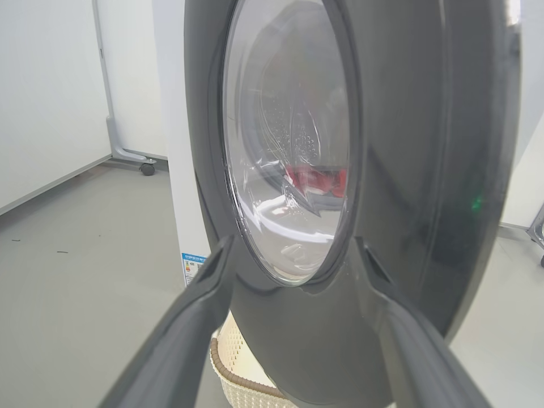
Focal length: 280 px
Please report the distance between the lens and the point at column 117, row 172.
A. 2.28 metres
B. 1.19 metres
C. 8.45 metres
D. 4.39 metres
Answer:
B. 1.19 metres
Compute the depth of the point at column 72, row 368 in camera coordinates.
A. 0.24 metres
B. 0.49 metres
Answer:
B. 0.49 metres
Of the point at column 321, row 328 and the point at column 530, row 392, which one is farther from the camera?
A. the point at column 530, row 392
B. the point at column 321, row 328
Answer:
A. the point at column 530, row 392
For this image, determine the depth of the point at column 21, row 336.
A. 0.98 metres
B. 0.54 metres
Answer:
B. 0.54 metres
